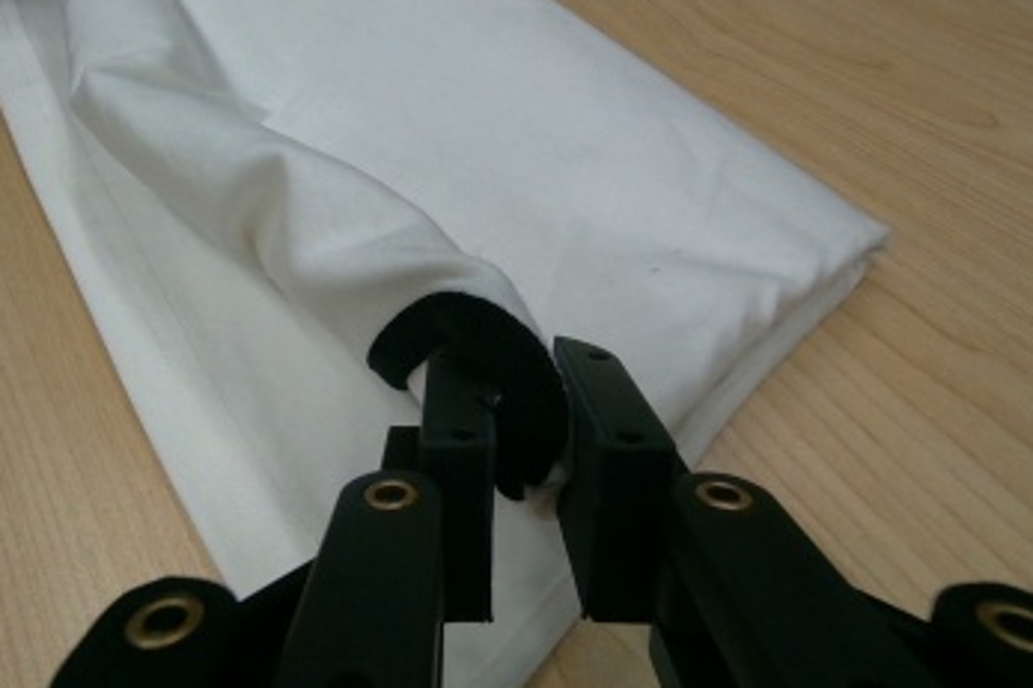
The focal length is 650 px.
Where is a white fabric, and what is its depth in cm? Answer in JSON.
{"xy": [251, 233], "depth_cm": 16.2}
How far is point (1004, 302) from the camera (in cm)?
17.3
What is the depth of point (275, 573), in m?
0.116
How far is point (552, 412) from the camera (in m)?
0.087
